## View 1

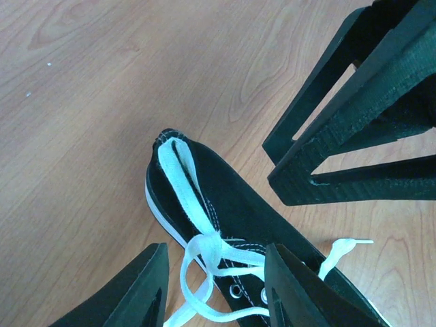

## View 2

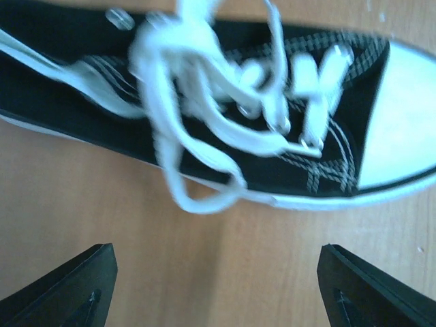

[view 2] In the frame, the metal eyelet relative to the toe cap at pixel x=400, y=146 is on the left.
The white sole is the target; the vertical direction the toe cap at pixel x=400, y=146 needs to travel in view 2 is down.
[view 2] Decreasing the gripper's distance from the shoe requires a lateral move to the right.
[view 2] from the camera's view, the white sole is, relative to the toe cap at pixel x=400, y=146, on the left.
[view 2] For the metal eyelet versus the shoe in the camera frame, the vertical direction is up.
